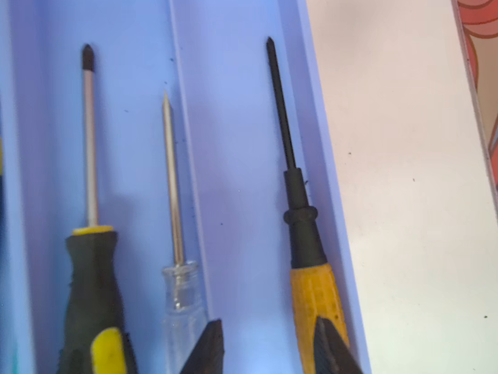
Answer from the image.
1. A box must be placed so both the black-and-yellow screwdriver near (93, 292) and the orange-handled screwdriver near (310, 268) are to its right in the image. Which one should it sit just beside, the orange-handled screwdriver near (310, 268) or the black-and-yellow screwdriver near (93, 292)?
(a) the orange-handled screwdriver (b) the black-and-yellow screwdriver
b
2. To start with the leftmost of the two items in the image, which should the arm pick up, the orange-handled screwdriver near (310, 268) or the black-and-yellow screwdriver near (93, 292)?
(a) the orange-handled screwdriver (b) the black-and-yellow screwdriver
b
